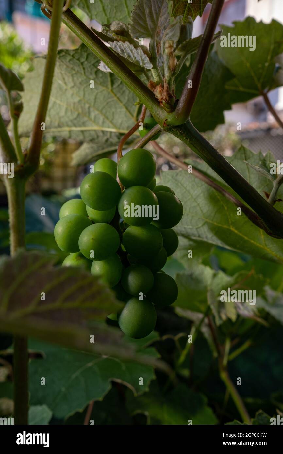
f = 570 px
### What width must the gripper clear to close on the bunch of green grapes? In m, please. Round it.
That'd be about 0.05 metres.

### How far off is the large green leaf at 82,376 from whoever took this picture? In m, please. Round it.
The camera is 0.43 metres from the large green leaf at 82,376.

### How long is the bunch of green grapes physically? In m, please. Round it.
Maybe 0.08 metres.

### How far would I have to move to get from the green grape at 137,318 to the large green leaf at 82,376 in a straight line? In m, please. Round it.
Straight line: 0.21 metres.

